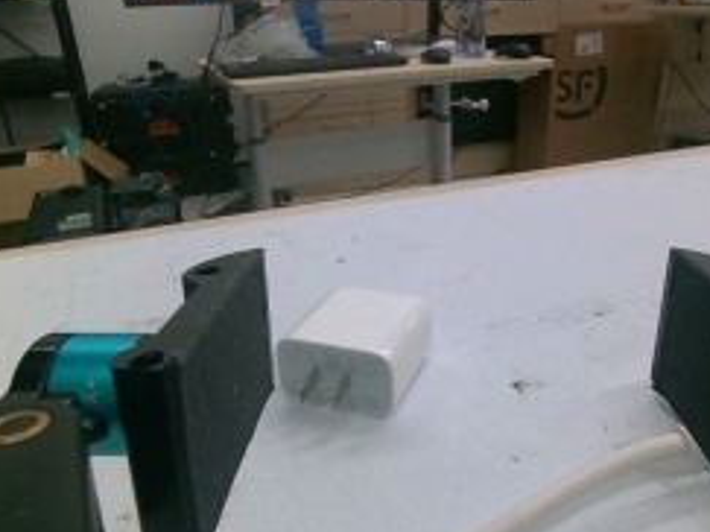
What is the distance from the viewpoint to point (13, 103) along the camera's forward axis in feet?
9.287

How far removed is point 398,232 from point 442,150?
1664mm

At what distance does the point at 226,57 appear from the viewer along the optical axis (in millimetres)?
1583

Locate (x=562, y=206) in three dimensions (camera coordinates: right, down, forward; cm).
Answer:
(14.9, -4.3, 44.5)

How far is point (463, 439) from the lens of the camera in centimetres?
22.0

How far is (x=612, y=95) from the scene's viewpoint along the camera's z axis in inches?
103.06

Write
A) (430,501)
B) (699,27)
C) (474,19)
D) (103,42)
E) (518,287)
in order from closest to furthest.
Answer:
(430,501)
(518,287)
(474,19)
(699,27)
(103,42)

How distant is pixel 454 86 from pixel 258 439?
2105 mm

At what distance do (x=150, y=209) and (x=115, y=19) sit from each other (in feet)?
5.226

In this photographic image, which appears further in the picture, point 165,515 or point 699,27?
point 699,27

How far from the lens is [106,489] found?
0.211 meters

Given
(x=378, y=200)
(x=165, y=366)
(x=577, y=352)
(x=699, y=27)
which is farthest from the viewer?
(x=699, y=27)

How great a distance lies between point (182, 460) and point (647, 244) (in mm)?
359

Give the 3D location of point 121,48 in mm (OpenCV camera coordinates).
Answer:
(-1017, -953, 2906)

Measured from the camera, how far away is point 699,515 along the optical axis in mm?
180

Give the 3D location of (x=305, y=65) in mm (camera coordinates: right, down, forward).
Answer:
(-112, -466, 1512)

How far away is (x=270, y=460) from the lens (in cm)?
21.9

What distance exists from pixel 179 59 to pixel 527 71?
1917 millimetres

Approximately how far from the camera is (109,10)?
2853 millimetres

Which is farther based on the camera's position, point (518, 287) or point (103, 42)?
point (103, 42)

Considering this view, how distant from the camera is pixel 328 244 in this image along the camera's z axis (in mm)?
400

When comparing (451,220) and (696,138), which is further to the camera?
(696,138)

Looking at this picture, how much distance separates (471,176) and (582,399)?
2674 millimetres
